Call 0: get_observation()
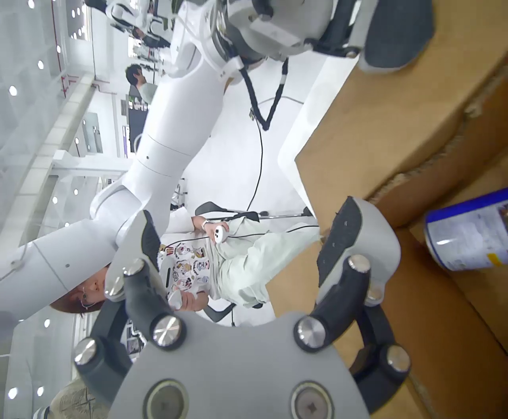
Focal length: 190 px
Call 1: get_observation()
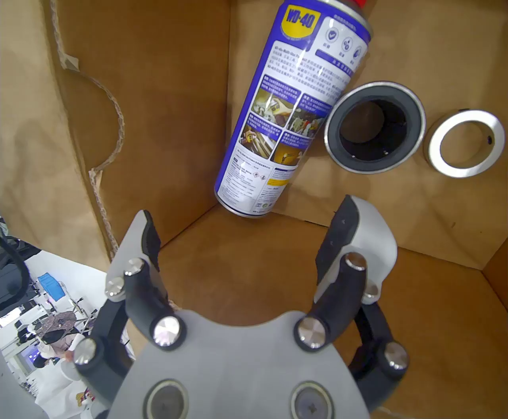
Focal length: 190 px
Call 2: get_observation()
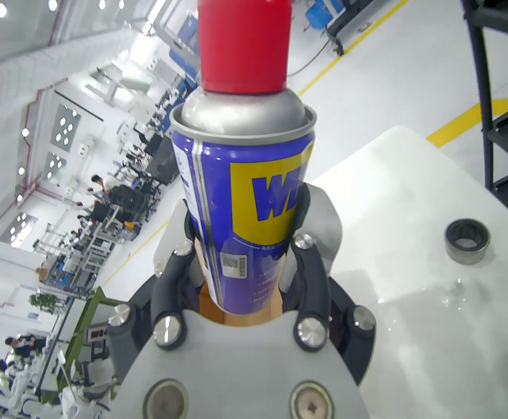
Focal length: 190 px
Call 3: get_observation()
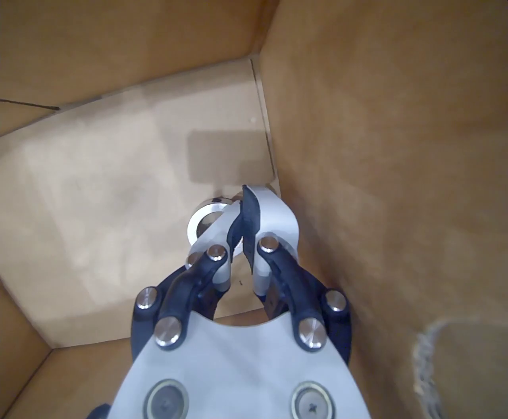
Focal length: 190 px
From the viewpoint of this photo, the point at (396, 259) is 46 millimeters away.
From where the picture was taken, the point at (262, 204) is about 89 millimeters away.
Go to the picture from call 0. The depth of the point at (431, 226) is 180 millimeters.
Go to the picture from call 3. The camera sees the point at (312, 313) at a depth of 61 millimeters.
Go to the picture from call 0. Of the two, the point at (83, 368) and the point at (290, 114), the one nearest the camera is the point at (83, 368).
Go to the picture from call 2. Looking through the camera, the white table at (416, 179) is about 357 millimeters away.
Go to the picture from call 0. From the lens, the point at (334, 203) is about 182 millimeters away.
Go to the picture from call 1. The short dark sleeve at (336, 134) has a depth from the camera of 115 millimeters.
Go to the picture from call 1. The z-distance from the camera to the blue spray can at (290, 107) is 123 millimeters.
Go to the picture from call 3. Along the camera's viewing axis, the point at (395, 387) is 53 millimeters out.
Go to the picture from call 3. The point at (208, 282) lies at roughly 77 millimeters from the camera.
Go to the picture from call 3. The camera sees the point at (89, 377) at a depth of 161 millimeters.
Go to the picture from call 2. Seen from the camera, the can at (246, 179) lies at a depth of 69 millimeters.
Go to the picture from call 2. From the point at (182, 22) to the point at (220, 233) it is 4221 millimeters.
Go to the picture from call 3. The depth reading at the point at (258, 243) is 81 millimeters.
